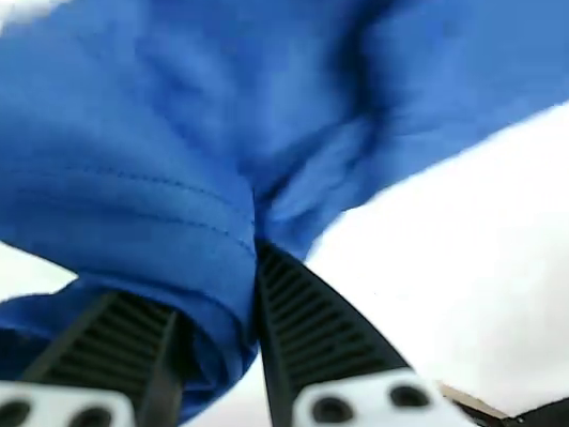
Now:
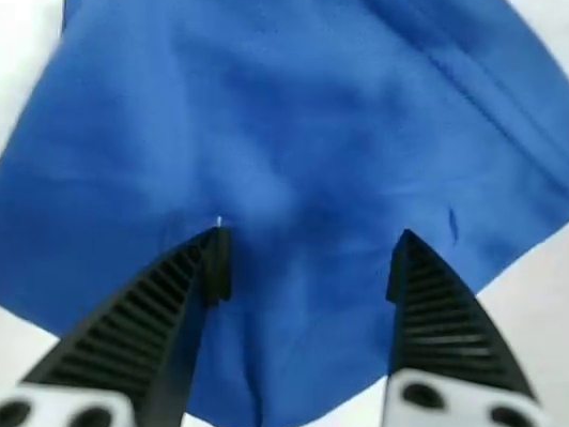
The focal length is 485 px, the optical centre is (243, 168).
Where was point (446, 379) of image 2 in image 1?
on the gripper
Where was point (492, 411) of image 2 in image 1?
on the gripper
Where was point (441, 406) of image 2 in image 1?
on the gripper
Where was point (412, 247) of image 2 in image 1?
on the gripper
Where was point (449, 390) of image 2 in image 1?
on the gripper
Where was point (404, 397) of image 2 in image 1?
on the gripper
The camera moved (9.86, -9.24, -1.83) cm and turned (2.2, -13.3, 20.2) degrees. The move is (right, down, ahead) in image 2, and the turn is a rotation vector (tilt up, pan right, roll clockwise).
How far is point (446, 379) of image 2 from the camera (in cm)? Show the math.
Same point in image 1: it moves with the camera, so can't triangulate
Depth by eye ≈ 7.9 cm
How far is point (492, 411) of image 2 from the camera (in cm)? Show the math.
Same point in image 1: it moves with the camera, so can't triangulate
Depth by eye ≈ 7.3 cm
